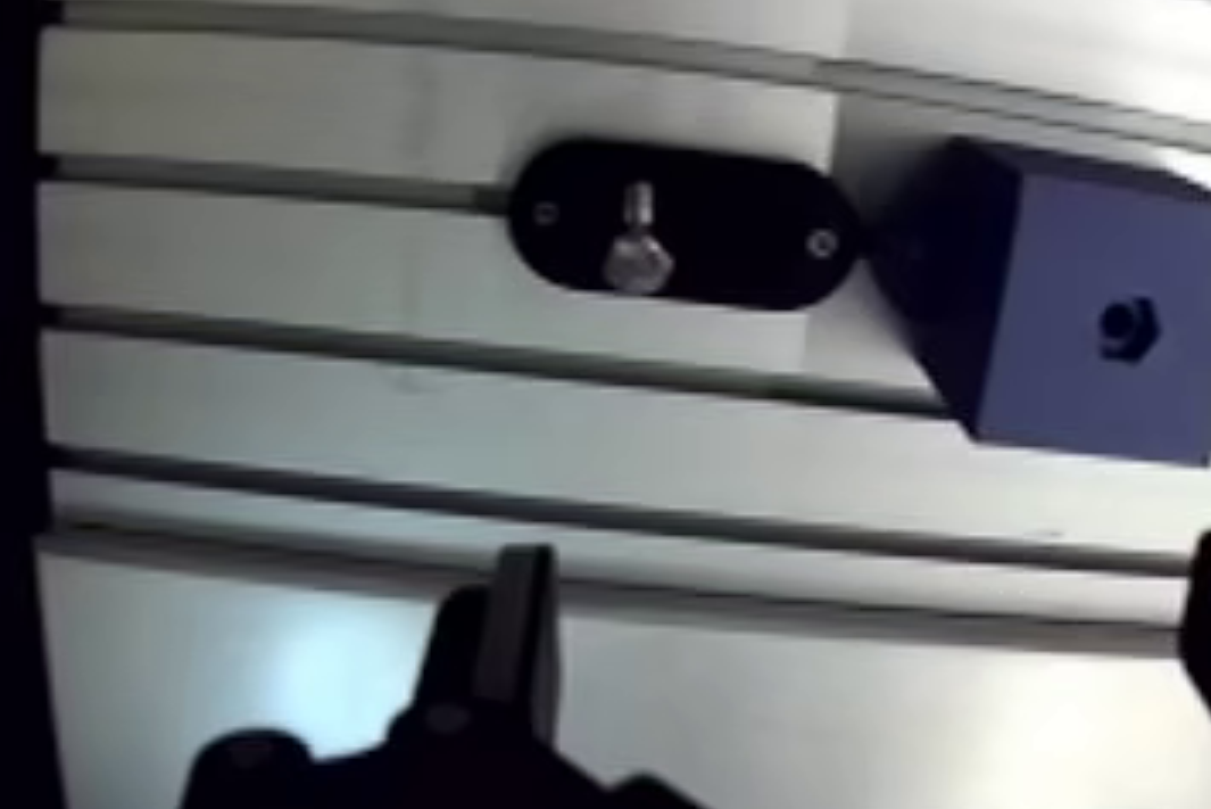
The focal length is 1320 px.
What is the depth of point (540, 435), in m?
0.418
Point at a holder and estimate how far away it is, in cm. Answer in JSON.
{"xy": [752, 233], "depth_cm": 38.4}
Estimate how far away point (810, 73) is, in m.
0.388
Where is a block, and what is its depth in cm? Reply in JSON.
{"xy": [1055, 366], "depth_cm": 33.9}
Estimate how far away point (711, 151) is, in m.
0.387
